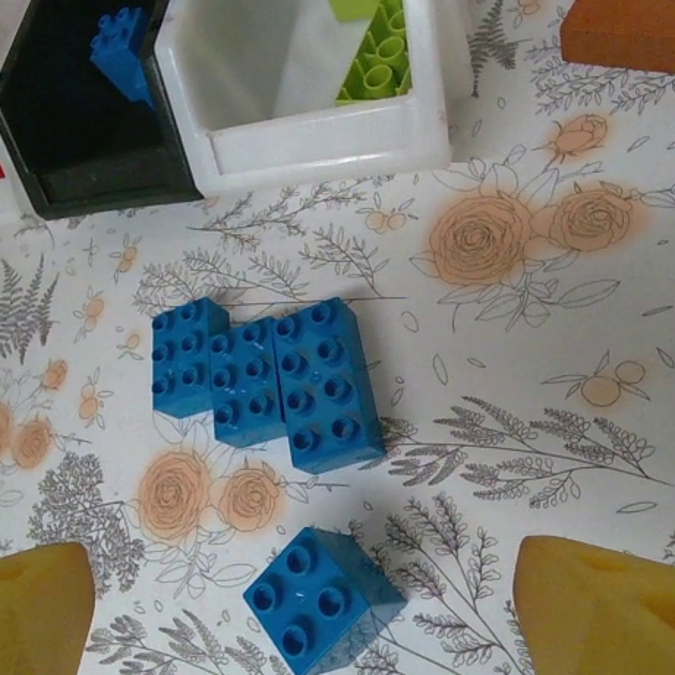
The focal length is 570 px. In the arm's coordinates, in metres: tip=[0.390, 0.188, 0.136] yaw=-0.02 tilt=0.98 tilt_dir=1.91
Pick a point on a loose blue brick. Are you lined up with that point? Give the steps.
Loose blue brick: pixel (322, 601)
Going straight down, the gripper lands at: (469, 594)
Offset right in the image ≈ -0.036 m
Offset up in the image ≈ -0.002 m
Image right, in the arm's axes = (cos(yaw), sin(yaw)) = (cos(-0.02), sin(-0.02)) = (1.000, -0.020)
Image up, in the arm's axes = (-sin(yaw), cos(yaw)) = (0.020, 1.000)
Move = offset right × image right + offset up × image up = -0.036 × (1.000, -0.020) + (-0.002) × (0.020, 1.000) = (-0.036, -0.001) m
New position = tip + move = (0.390, 0.188) + (-0.036, -0.001) = (0.354, 0.187) m
Length of the move = √((-0.036)² + (-0.001)²) = 0.036 m
Lined up (within 0.02 m)? 0.036 ≥ 0.02, so no
